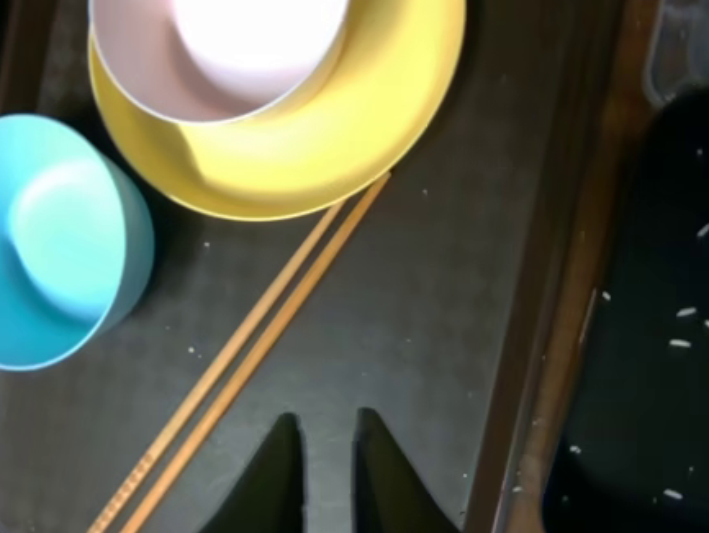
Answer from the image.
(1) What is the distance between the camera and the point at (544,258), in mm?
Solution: It's roughly 243 millimeters from the lens.
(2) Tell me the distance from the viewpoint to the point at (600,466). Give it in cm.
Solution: 24.0 centimeters or so.
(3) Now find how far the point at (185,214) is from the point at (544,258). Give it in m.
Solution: Looks like 0.177 meters.
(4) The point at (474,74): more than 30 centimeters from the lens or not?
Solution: nope
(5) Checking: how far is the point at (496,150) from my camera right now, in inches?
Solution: The camera is 9.7 inches from the point at (496,150).
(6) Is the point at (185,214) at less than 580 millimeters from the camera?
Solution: yep
